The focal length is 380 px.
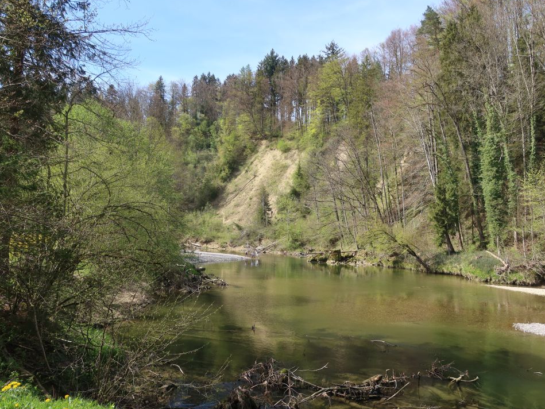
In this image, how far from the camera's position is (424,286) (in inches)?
858

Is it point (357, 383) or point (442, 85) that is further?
point (442, 85)

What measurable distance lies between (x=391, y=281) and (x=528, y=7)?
875 inches

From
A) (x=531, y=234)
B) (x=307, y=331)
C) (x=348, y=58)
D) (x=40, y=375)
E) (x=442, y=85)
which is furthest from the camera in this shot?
(x=348, y=58)

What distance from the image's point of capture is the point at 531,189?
22580mm

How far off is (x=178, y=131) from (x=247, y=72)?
16.3m

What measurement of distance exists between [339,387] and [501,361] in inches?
210

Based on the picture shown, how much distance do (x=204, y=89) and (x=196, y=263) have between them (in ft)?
185

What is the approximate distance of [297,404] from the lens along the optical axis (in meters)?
7.45

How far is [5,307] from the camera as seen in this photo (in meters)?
7.42

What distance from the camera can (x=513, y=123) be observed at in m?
27.4

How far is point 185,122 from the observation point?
234 ft

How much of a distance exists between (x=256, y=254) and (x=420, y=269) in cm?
1786

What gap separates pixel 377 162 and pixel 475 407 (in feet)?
106

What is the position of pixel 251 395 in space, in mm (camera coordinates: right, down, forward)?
(-433, 3986, 7989)

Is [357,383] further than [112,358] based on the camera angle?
Yes

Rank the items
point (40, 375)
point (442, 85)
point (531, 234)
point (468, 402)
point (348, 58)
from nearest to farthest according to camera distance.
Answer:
point (40, 375) < point (468, 402) < point (531, 234) < point (442, 85) < point (348, 58)

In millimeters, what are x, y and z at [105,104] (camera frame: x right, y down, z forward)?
(-3117, -1874, 7175)

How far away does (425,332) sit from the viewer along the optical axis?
1298 cm

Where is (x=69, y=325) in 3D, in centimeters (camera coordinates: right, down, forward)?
(-363, 217, 682)

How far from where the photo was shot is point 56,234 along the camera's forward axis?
618 centimetres

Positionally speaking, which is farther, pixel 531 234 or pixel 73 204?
pixel 531 234

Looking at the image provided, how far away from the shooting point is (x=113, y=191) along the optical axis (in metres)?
11.1
